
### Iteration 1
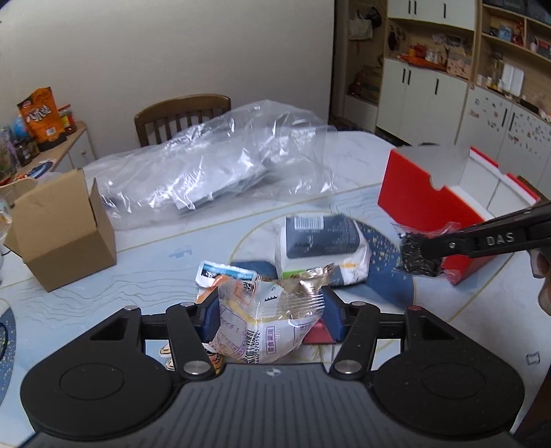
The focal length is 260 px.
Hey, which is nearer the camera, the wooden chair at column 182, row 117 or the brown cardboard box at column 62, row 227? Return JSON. {"answer": "brown cardboard box"}
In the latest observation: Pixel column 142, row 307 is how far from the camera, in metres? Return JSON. {"answer_m": 0.279}
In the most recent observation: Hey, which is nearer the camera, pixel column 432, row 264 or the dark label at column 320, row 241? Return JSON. {"answer": "pixel column 432, row 264"}

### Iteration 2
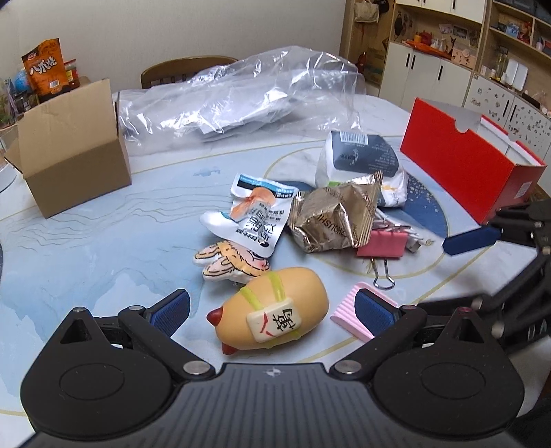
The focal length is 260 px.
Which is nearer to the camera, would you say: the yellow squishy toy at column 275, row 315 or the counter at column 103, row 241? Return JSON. {"answer": "yellow squishy toy"}
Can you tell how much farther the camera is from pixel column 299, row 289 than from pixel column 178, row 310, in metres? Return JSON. {"answer_m": 0.033}
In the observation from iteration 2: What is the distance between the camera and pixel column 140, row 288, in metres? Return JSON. {"answer_m": 0.197}

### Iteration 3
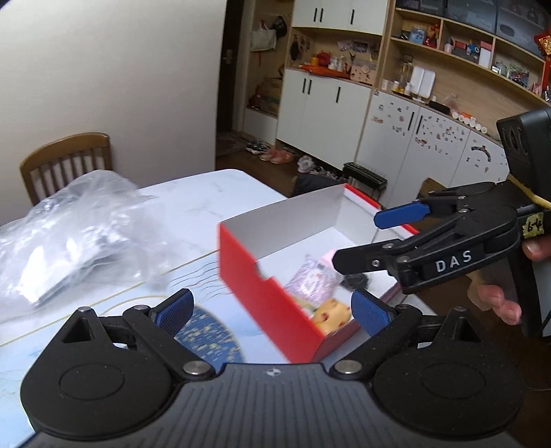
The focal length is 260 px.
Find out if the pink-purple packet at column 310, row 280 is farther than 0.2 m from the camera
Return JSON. {"answer": true}
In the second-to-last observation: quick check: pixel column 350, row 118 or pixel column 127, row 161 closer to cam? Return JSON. {"answer": "pixel column 127, row 161"}

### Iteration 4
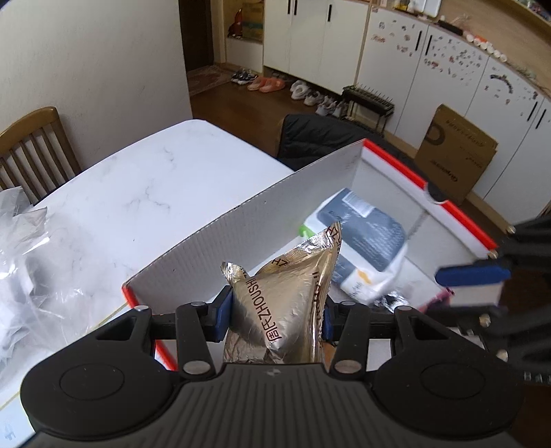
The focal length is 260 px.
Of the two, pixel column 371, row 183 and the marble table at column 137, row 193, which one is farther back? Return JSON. {"answer": "marble table at column 137, row 193"}
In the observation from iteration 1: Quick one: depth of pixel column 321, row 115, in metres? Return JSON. {"answer_m": 1.386}
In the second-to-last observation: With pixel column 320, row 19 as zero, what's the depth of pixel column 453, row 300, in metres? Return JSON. {"answer_m": -0.334}
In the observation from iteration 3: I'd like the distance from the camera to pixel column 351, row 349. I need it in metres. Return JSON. {"answer_m": 0.331}
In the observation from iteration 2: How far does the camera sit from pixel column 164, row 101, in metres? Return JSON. {"answer_m": 0.350}
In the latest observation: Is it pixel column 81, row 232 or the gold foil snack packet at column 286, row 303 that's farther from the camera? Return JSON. {"answer": "pixel column 81, row 232"}
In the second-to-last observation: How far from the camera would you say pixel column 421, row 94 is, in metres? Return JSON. {"answer_m": 1.626}
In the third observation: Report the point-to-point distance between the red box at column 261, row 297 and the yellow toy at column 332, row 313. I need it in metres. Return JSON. {"answer_m": 0.093}
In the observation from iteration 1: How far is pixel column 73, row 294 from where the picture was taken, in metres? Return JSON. {"answer_m": 0.281}
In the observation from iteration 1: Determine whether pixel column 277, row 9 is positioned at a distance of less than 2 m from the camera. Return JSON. {"answer": true}
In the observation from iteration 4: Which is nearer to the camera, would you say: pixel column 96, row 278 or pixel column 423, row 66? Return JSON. {"answer": "pixel column 96, row 278"}
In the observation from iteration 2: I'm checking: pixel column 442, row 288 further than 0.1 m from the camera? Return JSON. {"answer": true}
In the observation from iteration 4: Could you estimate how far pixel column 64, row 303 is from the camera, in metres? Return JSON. {"answer_m": 0.189}
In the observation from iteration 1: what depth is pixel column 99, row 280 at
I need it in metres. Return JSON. {"answer_m": 0.304}
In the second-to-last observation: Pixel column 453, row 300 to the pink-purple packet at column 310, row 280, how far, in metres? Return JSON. {"answer_m": 1.575}
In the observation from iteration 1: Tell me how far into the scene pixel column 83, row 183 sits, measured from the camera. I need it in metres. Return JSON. {"answer_m": 0.271}
